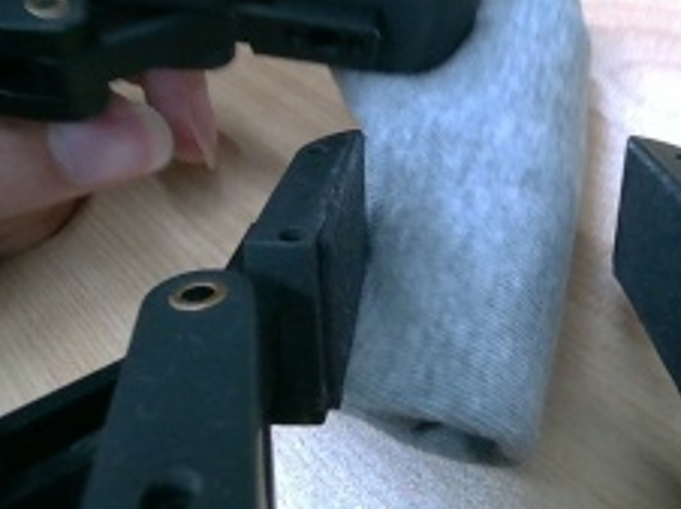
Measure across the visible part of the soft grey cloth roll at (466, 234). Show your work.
Physical size ~ 6.6 cm
Edge pixels: (463, 50), (471, 463)
Size in pixels = sqrt((471 - 463)**2 + (463 - 50)**2) = 413 px
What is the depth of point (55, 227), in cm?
16.6
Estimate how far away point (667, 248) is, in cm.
8.1
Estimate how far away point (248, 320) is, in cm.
6.2
